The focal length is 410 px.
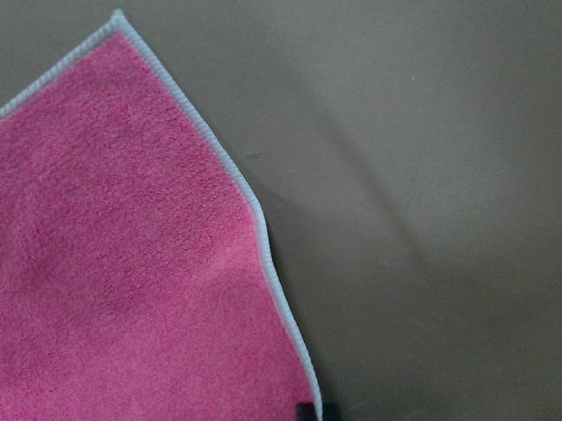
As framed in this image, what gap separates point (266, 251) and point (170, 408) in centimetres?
10.7

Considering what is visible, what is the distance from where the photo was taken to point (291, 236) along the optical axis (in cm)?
22.2

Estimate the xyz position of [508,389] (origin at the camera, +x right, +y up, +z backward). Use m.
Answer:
(0.131, -0.104, -0.233)

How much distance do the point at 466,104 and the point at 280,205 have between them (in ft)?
0.358

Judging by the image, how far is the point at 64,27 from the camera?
0.208m

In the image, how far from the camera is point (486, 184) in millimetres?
214

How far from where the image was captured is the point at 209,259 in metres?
0.223

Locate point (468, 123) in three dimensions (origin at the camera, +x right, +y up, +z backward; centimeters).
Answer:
(9.6, 4.4, -21.0)

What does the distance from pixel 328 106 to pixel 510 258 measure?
0.421ft

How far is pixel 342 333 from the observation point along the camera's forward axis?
9.08 inches

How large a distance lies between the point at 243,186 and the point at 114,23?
0.105 meters

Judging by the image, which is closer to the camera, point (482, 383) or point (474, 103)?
point (474, 103)

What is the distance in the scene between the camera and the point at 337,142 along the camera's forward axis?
213 mm

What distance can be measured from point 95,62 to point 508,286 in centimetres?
25.1

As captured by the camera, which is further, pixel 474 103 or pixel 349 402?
pixel 349 402

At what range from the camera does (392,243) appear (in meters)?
0.221

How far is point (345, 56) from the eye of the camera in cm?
20.6

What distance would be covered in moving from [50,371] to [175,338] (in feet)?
0.256

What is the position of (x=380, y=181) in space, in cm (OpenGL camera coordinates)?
(5.2, 1.5, -21.6)

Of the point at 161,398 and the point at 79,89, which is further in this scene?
the point at 161,398

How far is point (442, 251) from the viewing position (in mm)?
221
